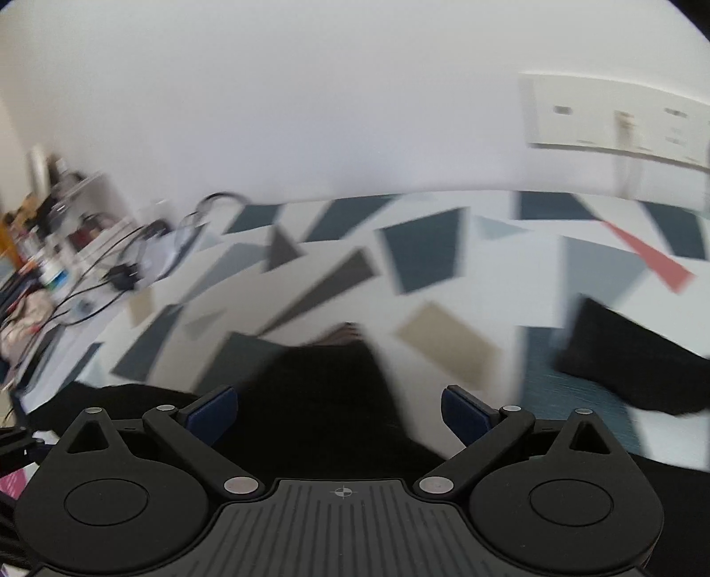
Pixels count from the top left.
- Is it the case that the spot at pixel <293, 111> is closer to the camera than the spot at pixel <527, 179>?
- no
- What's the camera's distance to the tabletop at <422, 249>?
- around 32.9 cm
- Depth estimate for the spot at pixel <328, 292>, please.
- around 32.5 cm
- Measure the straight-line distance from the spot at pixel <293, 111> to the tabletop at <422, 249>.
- around 28.4 cm
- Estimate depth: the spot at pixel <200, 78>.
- around 41.6 cm
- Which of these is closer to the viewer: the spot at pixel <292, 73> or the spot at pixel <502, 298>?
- the spot at pixel <502, 298>
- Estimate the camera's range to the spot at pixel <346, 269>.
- around 34.5 cm
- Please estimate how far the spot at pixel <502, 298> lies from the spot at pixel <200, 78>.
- around 54.1 cm
